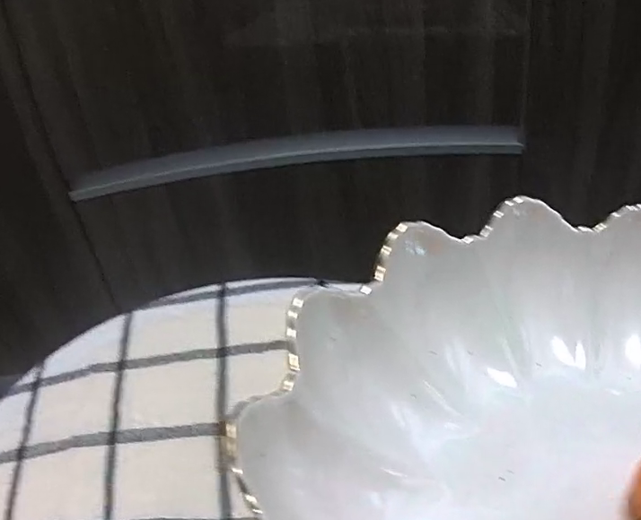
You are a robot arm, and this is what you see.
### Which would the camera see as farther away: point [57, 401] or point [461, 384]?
point [57, 401]

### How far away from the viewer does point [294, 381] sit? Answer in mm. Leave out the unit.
202

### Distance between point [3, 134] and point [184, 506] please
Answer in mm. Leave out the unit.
634

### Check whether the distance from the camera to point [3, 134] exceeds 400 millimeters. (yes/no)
yes

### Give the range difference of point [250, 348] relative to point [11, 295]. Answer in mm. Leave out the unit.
-508

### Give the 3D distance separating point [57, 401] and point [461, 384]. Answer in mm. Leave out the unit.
228

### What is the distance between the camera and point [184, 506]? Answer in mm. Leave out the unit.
226

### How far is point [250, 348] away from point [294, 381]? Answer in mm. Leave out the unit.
108

